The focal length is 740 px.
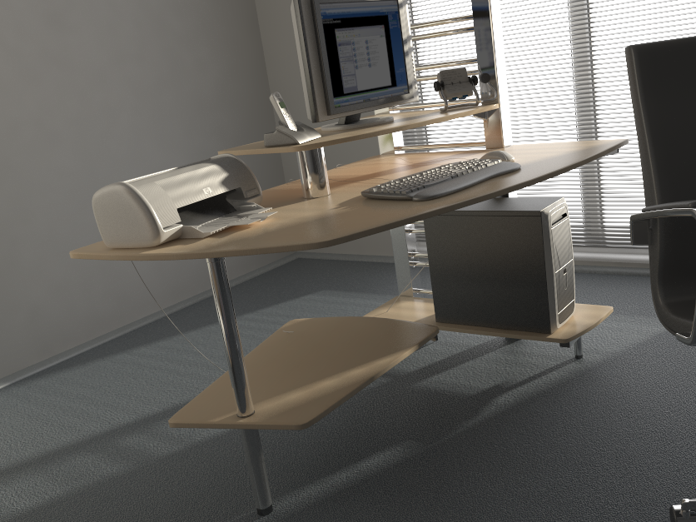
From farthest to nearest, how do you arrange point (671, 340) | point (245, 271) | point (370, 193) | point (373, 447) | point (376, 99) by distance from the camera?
point (245, 271) > point (671, 340) > point (376, 99) > point (373, 447) > point (370, 193)

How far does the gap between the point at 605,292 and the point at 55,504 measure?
225 cm

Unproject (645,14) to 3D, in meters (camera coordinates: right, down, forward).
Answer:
(1.25, -1.03, 3.03)

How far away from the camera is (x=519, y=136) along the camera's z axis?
3531mm

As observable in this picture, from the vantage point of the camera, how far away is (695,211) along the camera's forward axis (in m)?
1.20

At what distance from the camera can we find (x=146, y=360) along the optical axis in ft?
10.4

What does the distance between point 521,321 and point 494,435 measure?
494mm

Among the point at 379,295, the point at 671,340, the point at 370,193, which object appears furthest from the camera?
the point at 379,295

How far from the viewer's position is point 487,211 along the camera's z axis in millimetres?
2441

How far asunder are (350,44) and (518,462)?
1337 mm

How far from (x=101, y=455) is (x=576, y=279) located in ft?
7.03

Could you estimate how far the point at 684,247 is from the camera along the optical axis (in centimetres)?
153

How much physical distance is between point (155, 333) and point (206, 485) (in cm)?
152

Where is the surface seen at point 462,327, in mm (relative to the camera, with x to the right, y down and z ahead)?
(407, 237, 2614)

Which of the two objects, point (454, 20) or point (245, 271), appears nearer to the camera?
point (454, 20)

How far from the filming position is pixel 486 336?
286 cm

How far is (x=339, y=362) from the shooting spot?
210 centimetres

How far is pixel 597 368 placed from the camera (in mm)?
2446

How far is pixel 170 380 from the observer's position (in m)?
2.91

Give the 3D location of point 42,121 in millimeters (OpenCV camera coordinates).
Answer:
(-1317, -603, 3231)

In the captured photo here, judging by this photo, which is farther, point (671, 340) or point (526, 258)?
point (671, 340)

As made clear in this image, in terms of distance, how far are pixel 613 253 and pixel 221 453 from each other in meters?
2.14

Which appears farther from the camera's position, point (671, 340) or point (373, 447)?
point (671, 340)
